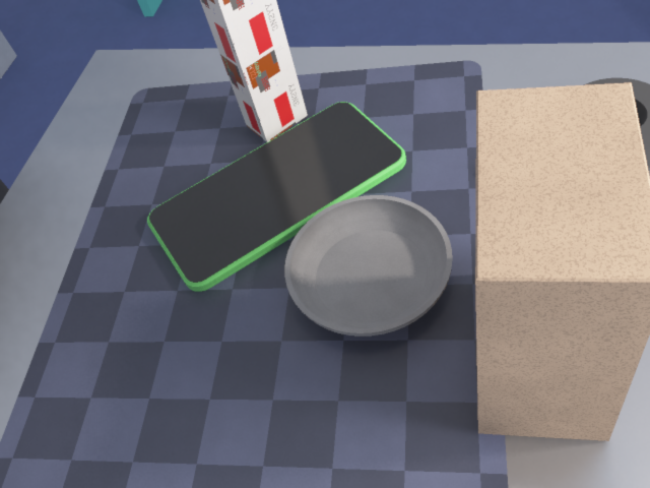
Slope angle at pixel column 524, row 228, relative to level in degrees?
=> Approximately 0°.
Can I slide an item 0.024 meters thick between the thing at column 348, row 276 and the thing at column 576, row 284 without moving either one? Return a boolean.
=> False
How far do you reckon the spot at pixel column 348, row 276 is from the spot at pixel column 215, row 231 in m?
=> Approximately 0.091 meters.
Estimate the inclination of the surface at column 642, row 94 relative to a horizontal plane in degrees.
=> Approximately 0°.
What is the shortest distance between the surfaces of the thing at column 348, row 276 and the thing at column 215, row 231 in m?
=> Approximately 0.010 meters.
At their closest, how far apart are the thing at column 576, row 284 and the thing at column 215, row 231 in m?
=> Approximately 0.091 meters.
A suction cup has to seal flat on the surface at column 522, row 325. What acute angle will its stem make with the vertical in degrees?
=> Approximately 90°.
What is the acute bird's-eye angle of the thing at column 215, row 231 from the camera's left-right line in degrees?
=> Approximately 33°.
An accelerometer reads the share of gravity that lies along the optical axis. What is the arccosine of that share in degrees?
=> Approximately 39°.
